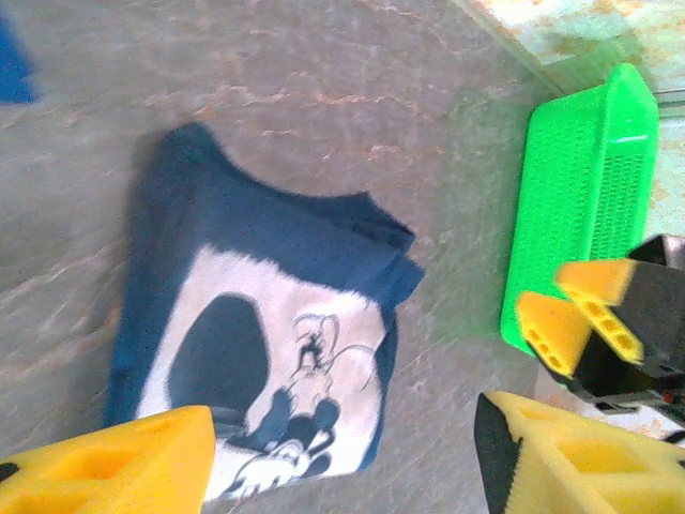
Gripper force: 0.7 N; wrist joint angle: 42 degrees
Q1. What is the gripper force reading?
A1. 0.7 N

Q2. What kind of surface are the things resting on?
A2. A grey, marble-like surface

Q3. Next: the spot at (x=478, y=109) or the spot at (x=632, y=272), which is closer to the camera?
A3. The spot at (x=632, y=272)

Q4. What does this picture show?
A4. A folded dark blue shirt with a white cartoon print lies on a grey surface near a bright green basket, with yellow and black gripper parts in view.

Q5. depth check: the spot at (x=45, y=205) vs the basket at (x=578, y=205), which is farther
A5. The basket at (x=578, y=205)

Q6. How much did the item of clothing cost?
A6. Can't tell from the photo

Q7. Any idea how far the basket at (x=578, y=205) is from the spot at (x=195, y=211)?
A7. Around 16.4 in

